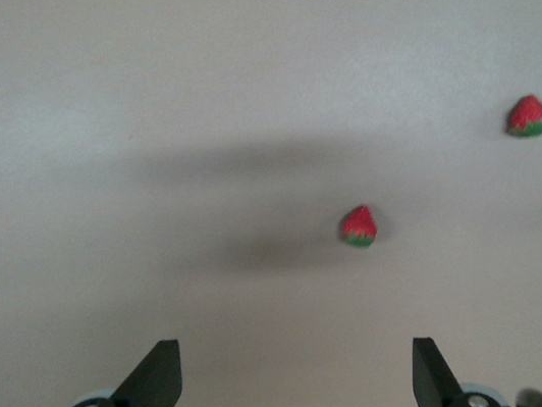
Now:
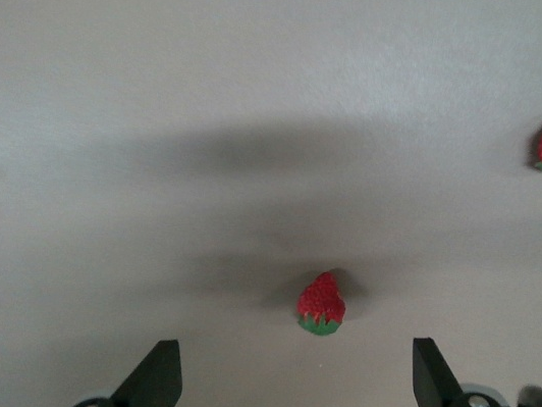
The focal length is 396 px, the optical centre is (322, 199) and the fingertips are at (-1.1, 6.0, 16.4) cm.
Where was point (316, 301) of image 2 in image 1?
[357, 220]
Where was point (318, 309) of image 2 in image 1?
[359, 225]
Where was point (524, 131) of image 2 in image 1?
[502, 108]
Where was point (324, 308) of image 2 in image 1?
[363, 225]
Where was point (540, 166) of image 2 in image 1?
[513, 132]
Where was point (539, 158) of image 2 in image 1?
[512, 126]
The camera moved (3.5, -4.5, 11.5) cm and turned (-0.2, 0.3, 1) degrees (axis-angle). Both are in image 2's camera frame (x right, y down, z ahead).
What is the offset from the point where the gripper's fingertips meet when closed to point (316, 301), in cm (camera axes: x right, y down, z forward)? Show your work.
In image 1: (357, 220)
Lens distortion: small
With the camera's turn undone = (357, 220) rotated by (0.2, -0.3, -1) degrees = (355, 218)
Parallax in y = 218 - 301 = -83 px
Pixels from centre = 218 - 199 = 19 px
Depth = (focal length · move down - pixels from centre · move ahead) / parallax = (396 · (-4.5) - 19 · 11.5) / (-83) = (-1782 - 218.5) / (-83) = -2000.5 / (-83) = 24.1 cm
Right of the camera = (x - centre x) · depth / focal length = (316 - 322) · 24.1 / 396 = -0.4 cm
Down from the camera = (y - centre y) · depth / focal length = (301 - 199) · 24.1 / 396 = 6.2 cm
From the fingertips = (right, down, depth) - fingertips = (-0.4, 6.2, 24.1) - (-1.1, 6.0, 16.4) = (0.7, 0.2, 7.7) cm
Between the fingers? no
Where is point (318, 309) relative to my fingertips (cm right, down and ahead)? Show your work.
In image 1: (359, 225)
Lens distortion: small
With the camera's turn undone = (359, 225) rotated by (0.2, -0.3, -1) degrees = (357, 223)
Parallax in y = 223 - 309 = -86 px
Pixels from centre = 223 - 199 = 24 px
Depth = (focal length · move down - pixels from centre · move ahead) / parallax = (396 · (-4.5) - 24 · 11.5) / (-86) = (-1782 - 276) / (-86) = -2058 / (-86) = 23.9 cm
Right of the camera = (x - centre x) · depth / focal length = (318 - 322) · 23.9 / 396 = -0.2 cm
Down from the camera = (y - centre y) · depth / focal length = (309 - 199) · 23.9 / 396 = 6.6 cm
From the fingertips = (right, down, depth) - fingertips = (-0.2, 6.6, 23.9) - (-1.1, 6.0, 16.4) = (0.9, 0.6, 7.5) cm
Between the fingers? no
